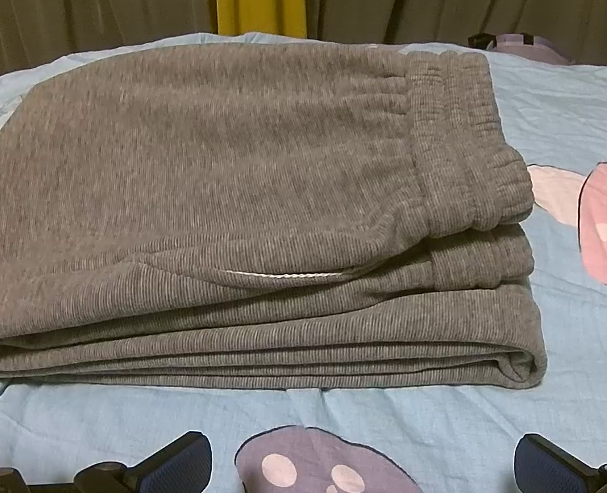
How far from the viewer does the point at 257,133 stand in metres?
0.275

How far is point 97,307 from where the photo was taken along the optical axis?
18.9 cm

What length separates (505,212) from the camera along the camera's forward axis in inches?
7.83

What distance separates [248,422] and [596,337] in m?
0.185

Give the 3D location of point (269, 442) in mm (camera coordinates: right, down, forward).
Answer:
(-15, 81, 195)

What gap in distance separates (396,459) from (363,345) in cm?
5.0

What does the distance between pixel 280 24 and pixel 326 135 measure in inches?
37.71

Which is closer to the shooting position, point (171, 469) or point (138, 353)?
point (171, 469)

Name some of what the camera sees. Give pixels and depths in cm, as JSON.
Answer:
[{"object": "white drawstring", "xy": [284, 276], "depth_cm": 19.5}]

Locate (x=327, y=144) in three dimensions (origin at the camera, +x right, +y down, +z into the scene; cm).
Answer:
(1.2, -5.6, 26.7)

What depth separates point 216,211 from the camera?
24.7cm

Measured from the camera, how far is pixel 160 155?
285 millimetres

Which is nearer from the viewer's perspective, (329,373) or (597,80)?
(329,373)

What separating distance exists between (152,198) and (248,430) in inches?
5.43

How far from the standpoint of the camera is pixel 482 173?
0.660 ft

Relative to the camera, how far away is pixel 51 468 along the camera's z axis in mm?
186

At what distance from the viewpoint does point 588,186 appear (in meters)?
0.316

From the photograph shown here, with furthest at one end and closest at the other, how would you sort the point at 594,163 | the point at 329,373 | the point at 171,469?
the point at 594,163 > the point at 329,373 > the point at 171,469
